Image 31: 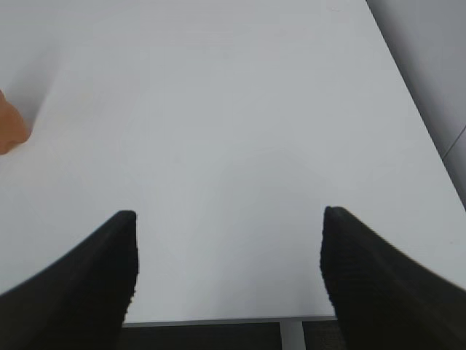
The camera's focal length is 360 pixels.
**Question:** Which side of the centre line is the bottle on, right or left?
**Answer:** left

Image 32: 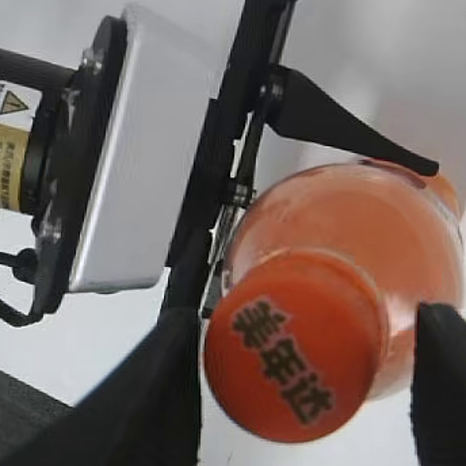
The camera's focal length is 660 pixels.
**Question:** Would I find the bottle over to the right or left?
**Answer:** right

